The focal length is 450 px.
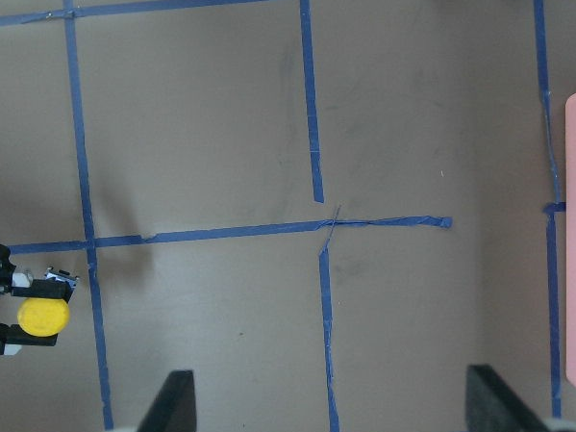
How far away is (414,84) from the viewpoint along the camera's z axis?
1.474 ft

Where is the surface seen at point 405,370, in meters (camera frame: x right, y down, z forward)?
(0.124, 0.163, 0.468)

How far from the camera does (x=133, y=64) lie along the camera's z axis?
457 mm

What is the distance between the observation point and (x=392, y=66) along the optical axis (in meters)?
0.449

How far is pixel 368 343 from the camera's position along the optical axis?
0.467m

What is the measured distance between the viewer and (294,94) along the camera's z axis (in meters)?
0.454

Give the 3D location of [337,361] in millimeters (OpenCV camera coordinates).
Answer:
(52, 153, 470)

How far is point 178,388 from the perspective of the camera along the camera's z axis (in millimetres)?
132

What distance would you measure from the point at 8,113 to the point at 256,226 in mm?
282

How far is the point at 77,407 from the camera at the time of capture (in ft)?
1.576

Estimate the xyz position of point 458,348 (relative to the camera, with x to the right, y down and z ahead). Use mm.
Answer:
(178, 139, 465)

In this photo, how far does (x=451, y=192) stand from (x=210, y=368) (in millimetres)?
312

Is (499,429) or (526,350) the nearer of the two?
(499,429)

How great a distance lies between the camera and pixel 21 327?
1.223 ft

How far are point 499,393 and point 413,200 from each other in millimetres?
347

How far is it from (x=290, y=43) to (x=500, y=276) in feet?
1.054

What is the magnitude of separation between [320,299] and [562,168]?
28.0 centimetres

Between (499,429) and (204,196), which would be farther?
(204,196)

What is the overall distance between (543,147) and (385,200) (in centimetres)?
16.9

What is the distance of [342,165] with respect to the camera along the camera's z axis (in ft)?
1.498
